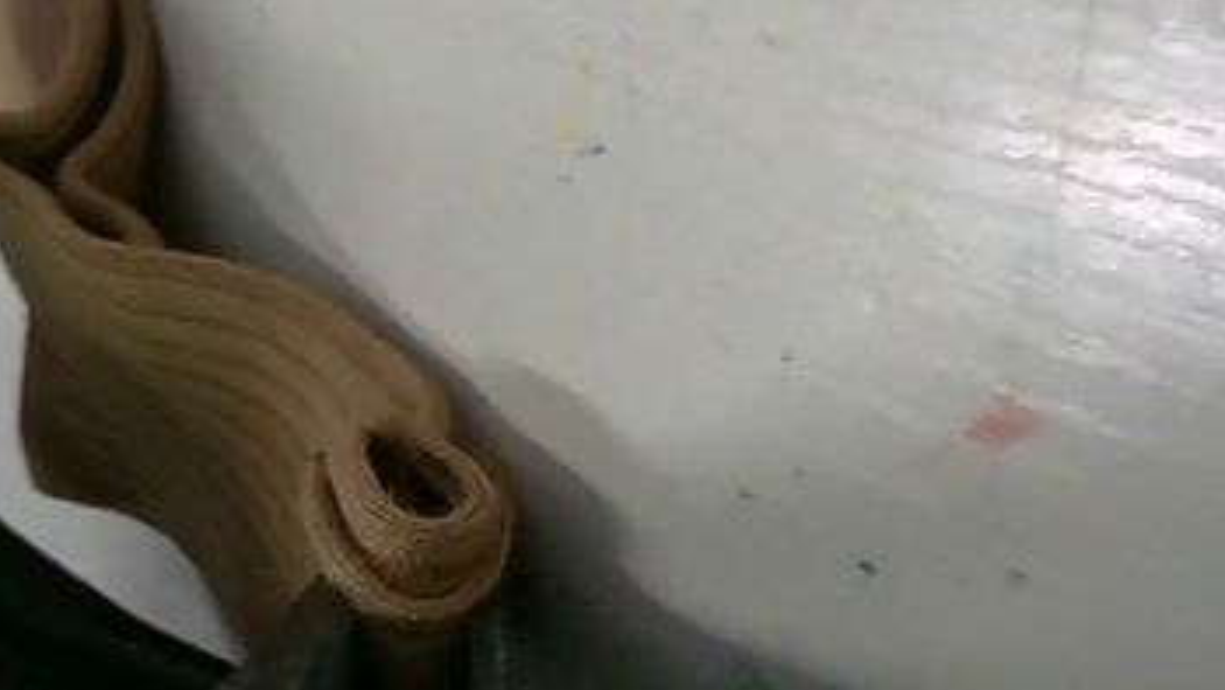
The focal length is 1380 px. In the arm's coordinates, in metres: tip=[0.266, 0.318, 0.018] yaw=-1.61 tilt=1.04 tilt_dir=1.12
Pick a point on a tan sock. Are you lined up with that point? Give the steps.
Tan sock: pixel (208, 401)
Spot straight below the gripper: (494, 575)
Offset right in the picture ≈ -0.040 m
Offset up in the picture ≈ 0.008 m
Picture right, in the arm's axes = (cos(yaw), sin(yaw)) = (cos(-1.61), sin(-1.61)) = (-0.039, -0.999)
Picture up, in the arm's axes = (-sin(yaw), cos(yaw)) = (0.999, -0.039)
Move = offset right × picture right + offset up × picture up = -0.040 × (-0.039, -0.999) + 0.008 × (0.999, -0.039) = (0.010, 0.040) m
New position = tip + move = (0.266, 0.318) + (0.010, 0.040) = (0.276, 0.358) m
Length of the move = √(0.010² + 0.040²) = 0.041 m
Lined up (within 0.02 m)? 0.041 ≥ 0.02, so no
